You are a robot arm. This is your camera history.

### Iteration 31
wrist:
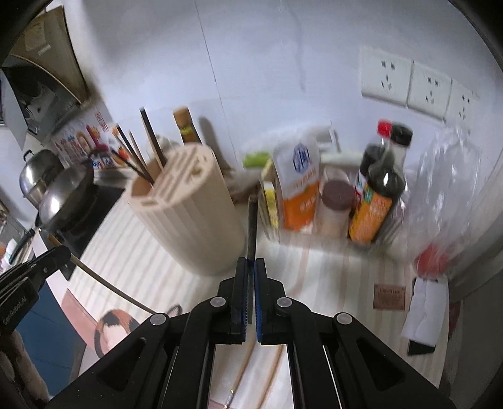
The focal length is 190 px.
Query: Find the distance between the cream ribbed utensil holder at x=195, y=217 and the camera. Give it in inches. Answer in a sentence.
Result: Its depth is about 9.2 inches.
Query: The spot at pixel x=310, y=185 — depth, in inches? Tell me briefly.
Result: Maybe 12.3 inches.
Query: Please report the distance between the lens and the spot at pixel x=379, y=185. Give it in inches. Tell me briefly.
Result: Maybe 8.7 inches.

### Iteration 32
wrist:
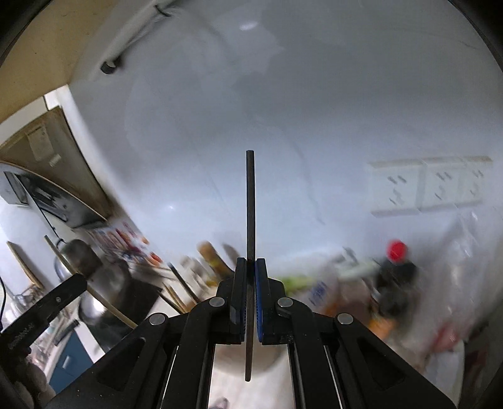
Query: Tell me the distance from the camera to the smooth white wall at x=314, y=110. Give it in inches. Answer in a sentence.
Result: It's 8.1 inches away.
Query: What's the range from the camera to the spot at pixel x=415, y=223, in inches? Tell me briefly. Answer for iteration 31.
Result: Approximately 8.7 inches.
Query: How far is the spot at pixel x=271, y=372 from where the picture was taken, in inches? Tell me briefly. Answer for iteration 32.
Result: Close to 13.3 inches.
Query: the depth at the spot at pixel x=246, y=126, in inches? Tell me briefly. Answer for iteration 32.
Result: Somewhere near 9.9 inches.
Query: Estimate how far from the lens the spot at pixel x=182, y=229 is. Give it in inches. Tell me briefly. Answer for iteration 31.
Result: About 9.2 inches.
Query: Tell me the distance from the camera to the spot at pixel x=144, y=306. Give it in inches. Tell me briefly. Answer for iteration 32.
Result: Roughly 25.2 inches.
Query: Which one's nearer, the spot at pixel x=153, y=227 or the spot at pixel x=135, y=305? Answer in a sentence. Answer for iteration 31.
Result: The spot at pixel x=153, y=227 is the nearer one.
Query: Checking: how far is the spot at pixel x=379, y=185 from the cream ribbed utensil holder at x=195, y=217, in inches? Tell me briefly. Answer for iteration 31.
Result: Around 9.8 inches, point to point.
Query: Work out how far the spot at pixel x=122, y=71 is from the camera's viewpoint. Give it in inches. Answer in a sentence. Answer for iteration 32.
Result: It's 9.1 inches away.
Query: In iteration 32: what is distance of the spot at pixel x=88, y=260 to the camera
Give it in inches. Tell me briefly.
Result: Somewhere near 29.2 inches.
